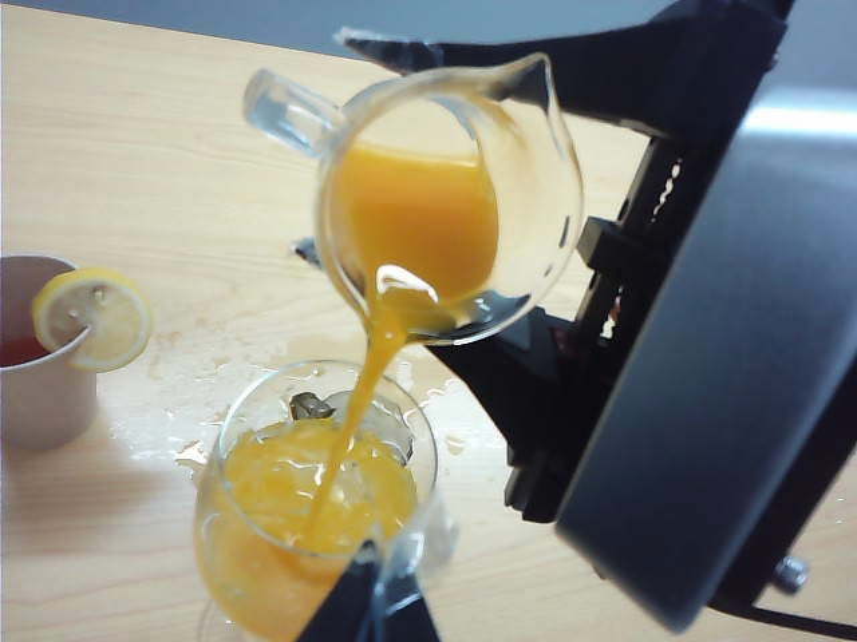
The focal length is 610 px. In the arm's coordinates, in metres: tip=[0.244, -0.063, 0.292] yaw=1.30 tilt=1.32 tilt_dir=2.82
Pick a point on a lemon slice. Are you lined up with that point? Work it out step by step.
Lemon slice: at (91, 317)
Spot straight below the gripper: below the image
Gap right in the image ≈ -0.136 m
Gap up in the image ≈ 0.174 m
Image right, in the arm's axes = (cos(yaw), sin(yaw)) = (cos(1.30), sin(1.30)) = (0.267, 0.964)
Image up, in the arm's axes = (-sin(yaw), cos(yaw)) = (-0.964, 0.267)
Move = gap right × image right + gap up × image up = -0.136 × (0.267, 0.964) + 0.174 × (-0.964, 0.267) = (-0.204, -0.085) m
Target = tip + move = (0.244, -0.063) + (-0.204, -0.085) = (0.040, -0.148) m
Length of the move = √((-0.204)² + (-0.085)²) = 0.221 m
Lined up (within 0.02 m)? 0.221 ≥ 0.02, so no
